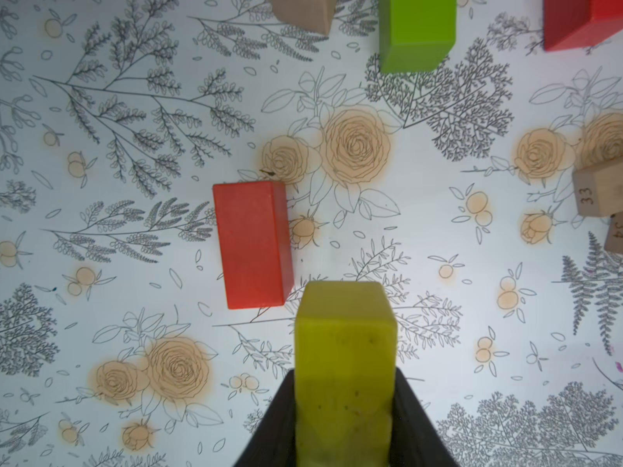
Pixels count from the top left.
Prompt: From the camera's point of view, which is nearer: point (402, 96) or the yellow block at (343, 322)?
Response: The yellow block at (343, 322)

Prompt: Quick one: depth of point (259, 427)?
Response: Approximately 71 mm

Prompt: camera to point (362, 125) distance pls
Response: Approximately 146 mm

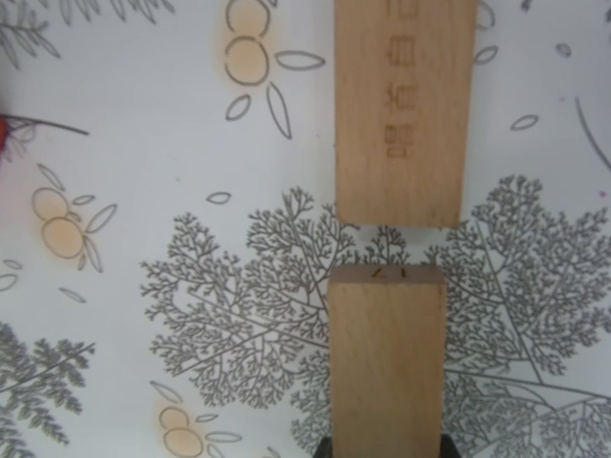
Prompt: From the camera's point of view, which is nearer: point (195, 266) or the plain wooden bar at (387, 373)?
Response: The plain wooden bar at (387, 373)

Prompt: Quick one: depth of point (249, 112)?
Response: Approximately 86 mm

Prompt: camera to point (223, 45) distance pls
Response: Approximately 85 mm

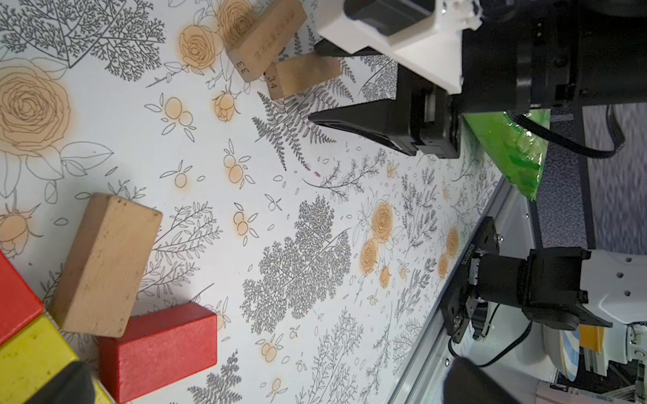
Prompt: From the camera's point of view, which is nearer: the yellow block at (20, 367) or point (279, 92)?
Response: The yellow block at (20, 367)

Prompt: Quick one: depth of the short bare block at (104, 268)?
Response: Approximately 158 mm

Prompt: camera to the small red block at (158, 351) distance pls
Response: Approximately 182 mm

